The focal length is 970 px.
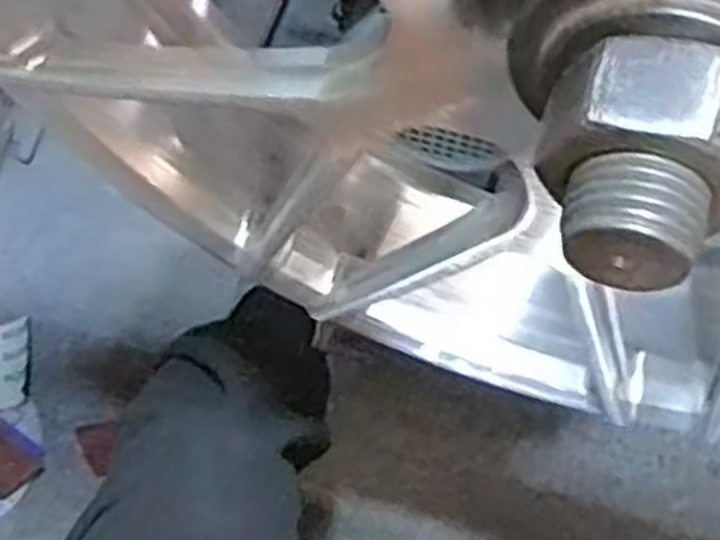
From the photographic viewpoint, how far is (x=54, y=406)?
0.904 m

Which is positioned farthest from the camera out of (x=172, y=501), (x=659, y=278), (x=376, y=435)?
(x=376, y=435)

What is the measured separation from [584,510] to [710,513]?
117 millimetres

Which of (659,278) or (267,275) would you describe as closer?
(659,278)

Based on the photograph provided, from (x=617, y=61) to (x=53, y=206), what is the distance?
828 mm

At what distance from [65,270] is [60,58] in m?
0.606

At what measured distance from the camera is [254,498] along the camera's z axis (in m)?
0.453

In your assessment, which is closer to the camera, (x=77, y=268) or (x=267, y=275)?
(x=267, y=275)

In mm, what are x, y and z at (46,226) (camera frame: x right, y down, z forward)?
(-318, -45, 983)

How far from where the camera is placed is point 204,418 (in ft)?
1.533

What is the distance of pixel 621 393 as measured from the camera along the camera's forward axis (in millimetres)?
494

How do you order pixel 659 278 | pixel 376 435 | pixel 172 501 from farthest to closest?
1. pixel 376 435
2. pixel 172 501
3. pixel 659 278

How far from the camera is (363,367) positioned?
2.941 feet

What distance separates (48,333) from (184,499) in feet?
1.764

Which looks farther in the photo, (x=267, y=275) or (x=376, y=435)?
(x=376, y=435)

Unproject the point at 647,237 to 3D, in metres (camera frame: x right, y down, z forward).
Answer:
(0.074, -0.008, 0.251)

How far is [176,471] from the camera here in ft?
1.469

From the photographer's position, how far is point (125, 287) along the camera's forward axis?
955mm

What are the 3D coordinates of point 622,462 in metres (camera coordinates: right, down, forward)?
(0.245, 0.180, 0.915)

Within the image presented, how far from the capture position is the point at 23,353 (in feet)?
3.013

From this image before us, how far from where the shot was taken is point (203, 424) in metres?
0.464

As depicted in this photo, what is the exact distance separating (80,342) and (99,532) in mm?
512
